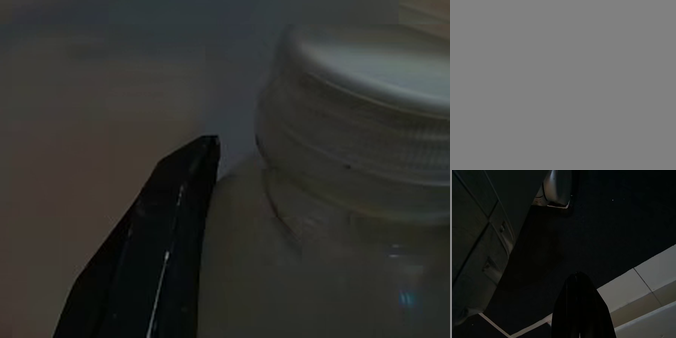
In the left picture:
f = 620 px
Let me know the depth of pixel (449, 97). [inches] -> Its depth is about 2.8 in.
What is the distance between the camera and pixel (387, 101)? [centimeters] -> About 7.0 cm from the camera.
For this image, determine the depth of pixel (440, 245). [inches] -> Looks like 3.2 in.
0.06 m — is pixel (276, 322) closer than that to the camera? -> No.
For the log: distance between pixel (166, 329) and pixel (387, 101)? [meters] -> Approximately 0.037 m.
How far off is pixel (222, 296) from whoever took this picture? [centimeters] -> Its depth is about 9.3 cm.
